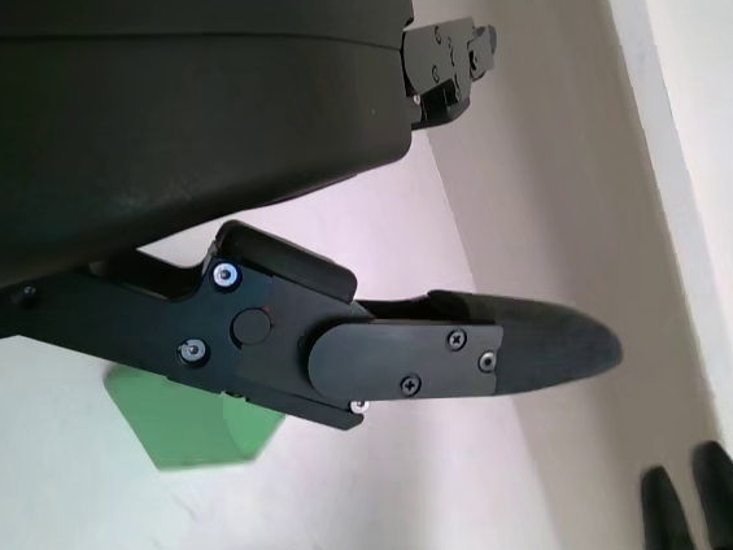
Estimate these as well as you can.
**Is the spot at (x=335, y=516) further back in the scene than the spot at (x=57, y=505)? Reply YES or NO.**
YES

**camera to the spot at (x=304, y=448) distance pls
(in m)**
Approximately 0.292 meters.

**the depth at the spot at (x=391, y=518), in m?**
Its depth is about 0.355 meters.

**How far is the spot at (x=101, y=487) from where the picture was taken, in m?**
About 0.186 meters.

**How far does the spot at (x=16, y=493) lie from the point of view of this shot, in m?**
Depth: 0.161 meters.

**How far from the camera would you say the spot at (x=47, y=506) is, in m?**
The camera is 0.168 meters from the spot at (x=47, y=506).

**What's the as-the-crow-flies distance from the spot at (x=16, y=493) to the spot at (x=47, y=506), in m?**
Straight line: 0.012 meters.

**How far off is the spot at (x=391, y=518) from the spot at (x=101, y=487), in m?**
About 0.224 meters.

